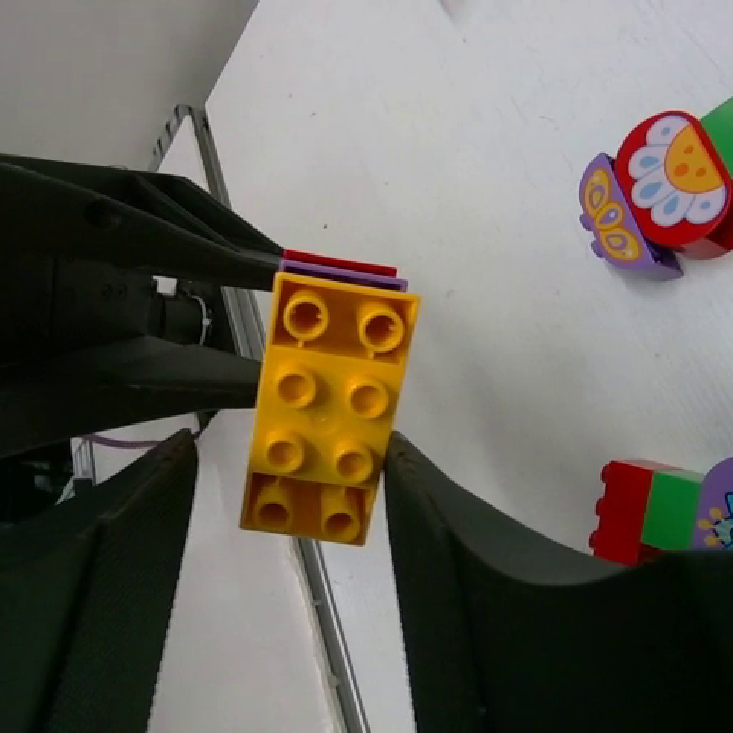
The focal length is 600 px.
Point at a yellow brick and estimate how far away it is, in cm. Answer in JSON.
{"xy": [339, 336], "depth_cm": 13.3}
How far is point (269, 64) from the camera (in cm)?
61.6
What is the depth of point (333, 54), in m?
0.526
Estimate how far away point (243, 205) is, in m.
0.639
